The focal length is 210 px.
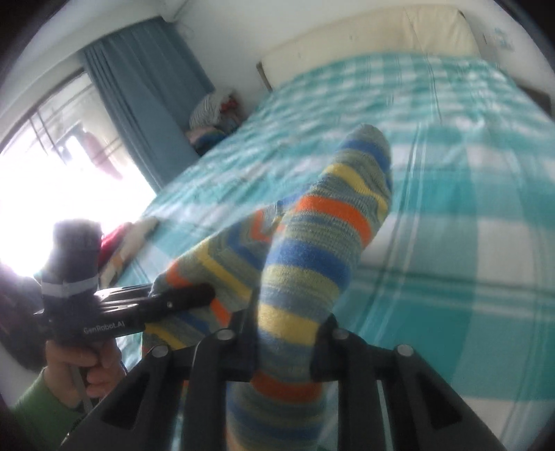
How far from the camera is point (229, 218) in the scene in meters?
0.370

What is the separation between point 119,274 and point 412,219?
710 millimetres

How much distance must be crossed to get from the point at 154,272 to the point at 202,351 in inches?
15.27

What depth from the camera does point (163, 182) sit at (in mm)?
1612

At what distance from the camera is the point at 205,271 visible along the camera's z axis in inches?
6.16

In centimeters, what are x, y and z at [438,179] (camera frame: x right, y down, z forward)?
(18.2, -6.9, 19.5)

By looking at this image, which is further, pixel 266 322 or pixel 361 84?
pixel 361 84

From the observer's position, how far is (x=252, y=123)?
4.149 ft

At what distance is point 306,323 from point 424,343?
0.316 feet

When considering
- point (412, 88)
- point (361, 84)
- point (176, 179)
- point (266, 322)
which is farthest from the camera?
point (176, 179)

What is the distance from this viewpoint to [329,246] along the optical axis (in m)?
0.094

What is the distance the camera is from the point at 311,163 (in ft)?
1.266

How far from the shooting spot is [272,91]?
1435 millimetres

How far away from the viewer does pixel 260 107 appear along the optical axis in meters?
1.427

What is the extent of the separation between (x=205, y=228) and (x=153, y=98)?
6.065 ft

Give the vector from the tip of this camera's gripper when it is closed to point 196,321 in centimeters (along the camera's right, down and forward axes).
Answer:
(-7.0, 3.0, 2.4)

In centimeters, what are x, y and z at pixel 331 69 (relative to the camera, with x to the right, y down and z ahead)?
(29.6, -101.5, 96.7)

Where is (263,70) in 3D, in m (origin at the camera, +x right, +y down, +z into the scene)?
(-0.153, -1.355, 1.344)

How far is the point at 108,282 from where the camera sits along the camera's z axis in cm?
50.3

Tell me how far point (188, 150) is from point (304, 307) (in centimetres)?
200.2

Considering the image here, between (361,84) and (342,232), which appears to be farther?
(361,84)

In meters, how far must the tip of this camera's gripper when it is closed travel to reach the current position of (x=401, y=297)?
0.090

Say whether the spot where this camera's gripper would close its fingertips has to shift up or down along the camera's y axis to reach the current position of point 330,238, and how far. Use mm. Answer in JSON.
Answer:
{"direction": "up", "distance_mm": 36}

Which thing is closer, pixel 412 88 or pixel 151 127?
pixel 412 88

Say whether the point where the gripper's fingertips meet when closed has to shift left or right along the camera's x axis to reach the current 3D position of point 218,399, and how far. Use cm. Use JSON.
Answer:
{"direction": "left", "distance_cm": 1.9}

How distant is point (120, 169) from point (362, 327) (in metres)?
3.148

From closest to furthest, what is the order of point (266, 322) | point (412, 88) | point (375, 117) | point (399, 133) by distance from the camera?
point (266, 322)
point (399, 133)
point (375, 117)
point (412, 88)
